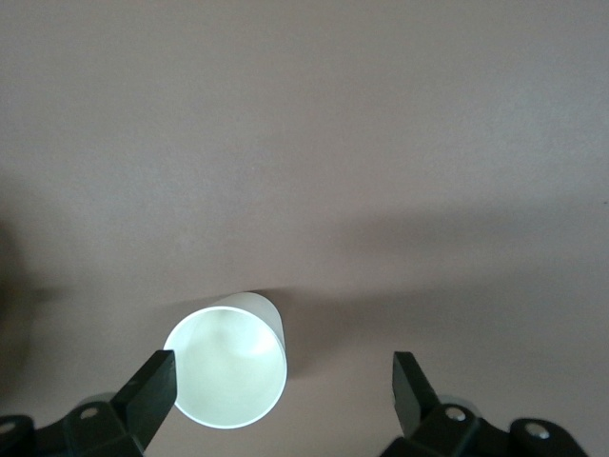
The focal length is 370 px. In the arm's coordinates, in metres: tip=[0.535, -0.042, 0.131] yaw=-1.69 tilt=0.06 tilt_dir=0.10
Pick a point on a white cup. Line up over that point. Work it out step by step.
White cup: pixel (226, 345)
Going straight down, the gripper lands at: (297, 303)
Offset right in the picture ≈ -0.058 m
Offset up in the picture ≈ -0.033 m
Picture right, in the arm's axes = (cos(yaw), sin(yaw)) = (cos(-1.69), sin(-1.69)) = (-0.119, -0.993)
Picture up, in the arm's axes = (-sin(yaw), cos(yaw)) = (0.993, -0.119)
Move = offset right × picture right + offset up × picture up = -0.058 × (-0.119, -0.993) + (-0.033) × (0.993, -0.119) = (-0.026, 0.062) m
Target = tip + move = (0.535, -0.042) + (-0.026, 0.062) = (0.509, 0.020) m
Distance to move = √((-0.026)² + 0.062²) = 0.067 m
Lined up before moving (within 0.02 m)? 0.067 ≥ 0.02, so no
